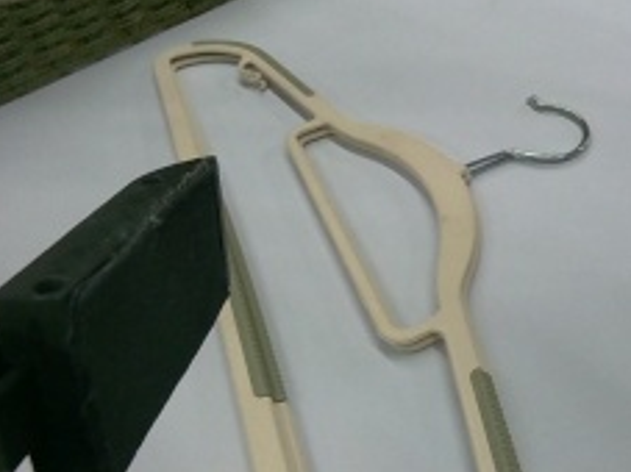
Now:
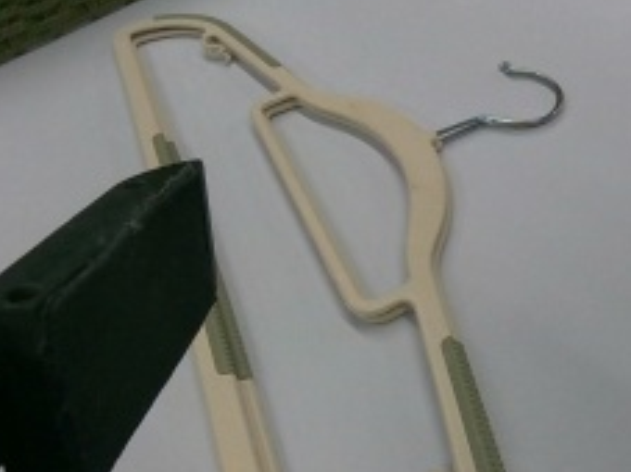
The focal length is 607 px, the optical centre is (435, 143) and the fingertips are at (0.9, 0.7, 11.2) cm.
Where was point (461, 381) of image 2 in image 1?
[489, 412]
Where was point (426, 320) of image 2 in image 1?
[455, 351]
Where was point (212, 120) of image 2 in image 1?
[248, 146]
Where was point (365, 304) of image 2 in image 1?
[396, 332]
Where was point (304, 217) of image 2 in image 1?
[337, 245]
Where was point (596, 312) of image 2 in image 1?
[621, 348]
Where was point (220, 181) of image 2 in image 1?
[255, 205]
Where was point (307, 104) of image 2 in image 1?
[339, 132]
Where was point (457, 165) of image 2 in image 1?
[485, 197]
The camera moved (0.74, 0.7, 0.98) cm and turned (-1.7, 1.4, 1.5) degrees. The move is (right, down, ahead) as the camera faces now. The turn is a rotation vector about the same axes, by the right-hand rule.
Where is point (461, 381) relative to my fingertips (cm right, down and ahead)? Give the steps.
Same point in image 1: (489, 412)
Lens distortion: small
Corrected for the turn = (489, 412) rotated by (1.7, -1.4, -1.5) degrees = (480, 389)
Parallax in x = 480 − 461 = 19 px
Pixels from centre = 480 − 435 = 45 px
Depth = (focal length × move right − pixels from centre × move ahead) ÷ parallax = (607 × 0.74 − 45 × 0.98) ÷ 19 = (449.18 − 44.1) ÷ 19 = 405.08 ÷ 19 = 21.3 cm
Right of the camera = (x − centre x) × depth ÷ focal length = (461 − 435) × 21.3 ÷ 607 = 0.9 cm
Down from the camera = (y − centre y) × depth ÷ focal length = (381 − 143) × 21.3 ÷ 607 = 8.4 cm
From the fingertips = (right, down, depth) − fingertips = (0.9, 8.4, 21.3) − (0.9, 0.7, 11.2) = (0.0, 7.7, 10.1) cm
Would closing now pinch that exact spot? no
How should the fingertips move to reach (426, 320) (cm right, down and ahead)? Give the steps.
Same point in image 1: (455, 351)
Lens distortion: small
Corrected for the turn = (455, 351) rotated by (1.7, -1.4, -1.5) degrees = (445, 331)
Parallax in x = 445 − 426 = 19 px
Pixels from centre = 445 − 435 = 10 px
Depth = (focal length × move right − pixels from centre × move ahead) ÷ parallax = (607 × 0.74 − 10 × 0.98) ÷ 19 = (449.18 − 9.8) ÷ 19 = 439.38 ÷ 19 = 23.1 cm
Right of the camera = (x − centre x) × depth ÷ focal length = (426 − 435) × 23.1 ÷ 607 = -0.3 cm
Down from the camera = (y − centre y) × depth ÷ focal length = (320 − 143) × 23.1 ÷ 607 = 6.7 cm
From the fingertips = (right, down, depth) − fingertips = (-0.3, 6.7, 23.1) − (0.9, 0.7, 11.2) = (-1.2, 6.0, 11.9) cm
Would closing now pinch that exact spot? no
